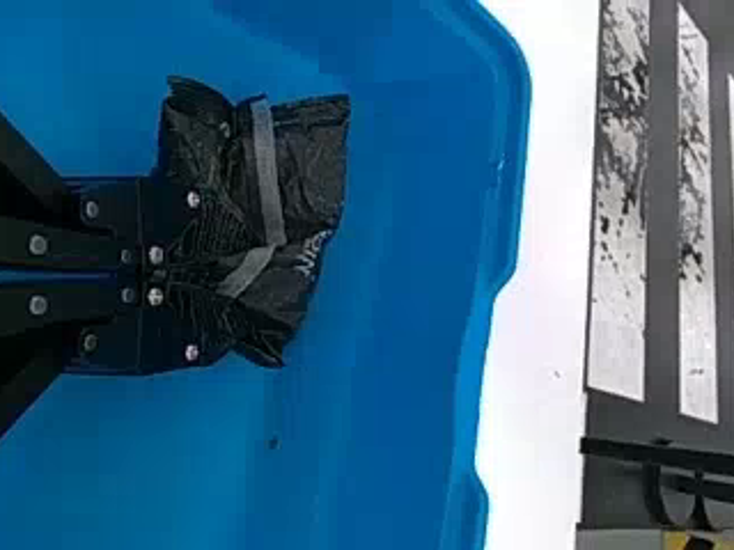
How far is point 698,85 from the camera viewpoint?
263.4 centimetres

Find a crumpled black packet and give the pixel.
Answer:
(310, 147)

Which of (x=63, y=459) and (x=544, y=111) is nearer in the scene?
(x=63, y=459)

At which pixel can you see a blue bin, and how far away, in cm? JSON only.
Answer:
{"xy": [512, 147], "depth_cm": 23.2}

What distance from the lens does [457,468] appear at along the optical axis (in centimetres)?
19.1

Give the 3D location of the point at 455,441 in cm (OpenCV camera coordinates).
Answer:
(3.5, 6.5, 19.4)

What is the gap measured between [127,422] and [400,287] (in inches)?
4.96

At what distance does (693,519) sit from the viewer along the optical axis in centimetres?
194.8

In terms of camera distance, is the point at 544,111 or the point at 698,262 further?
the point at 698,262

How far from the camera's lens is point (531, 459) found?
315 mm

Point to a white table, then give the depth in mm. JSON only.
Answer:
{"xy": [535, 367], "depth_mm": 330}

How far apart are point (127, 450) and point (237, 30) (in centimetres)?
18.7

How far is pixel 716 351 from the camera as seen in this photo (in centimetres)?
233.2

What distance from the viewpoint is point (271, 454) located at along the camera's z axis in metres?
0.218

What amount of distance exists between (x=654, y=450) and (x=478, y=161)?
52.54 inches

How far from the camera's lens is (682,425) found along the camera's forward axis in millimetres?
2026

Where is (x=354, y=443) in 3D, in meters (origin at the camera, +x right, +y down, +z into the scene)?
(-0.005, 0.076, 0.225)

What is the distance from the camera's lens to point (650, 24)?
2.358 metres

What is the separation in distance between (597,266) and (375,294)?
1755 millimetres
